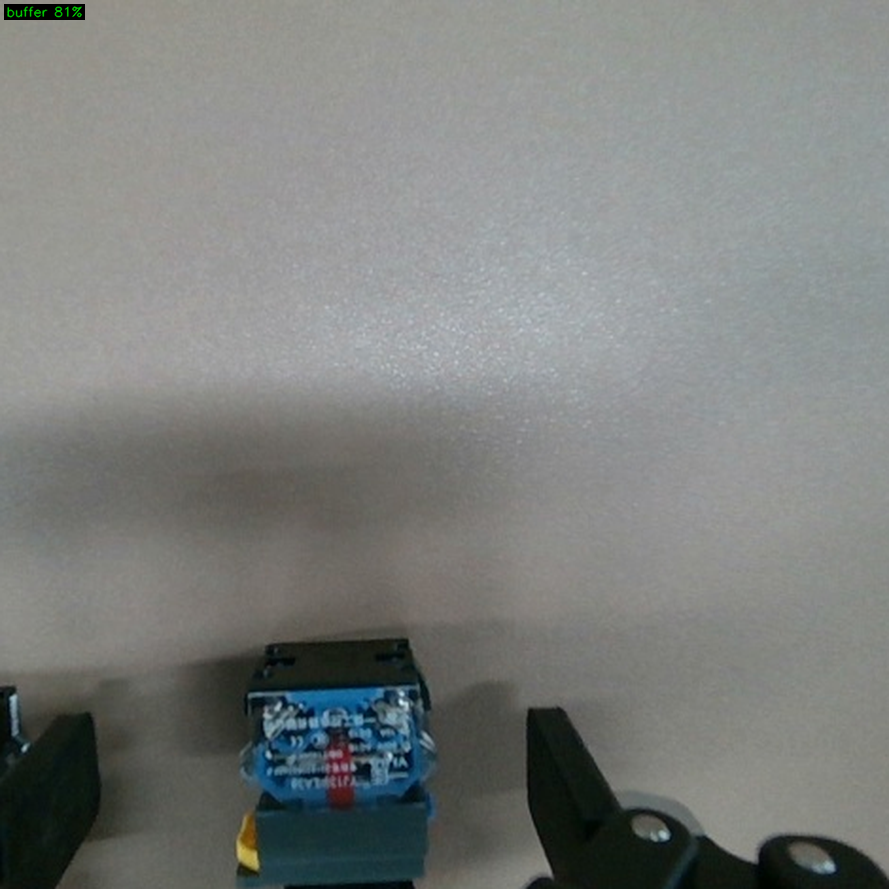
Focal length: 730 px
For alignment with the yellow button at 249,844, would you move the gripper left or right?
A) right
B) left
B)
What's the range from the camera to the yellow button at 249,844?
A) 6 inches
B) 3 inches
A)
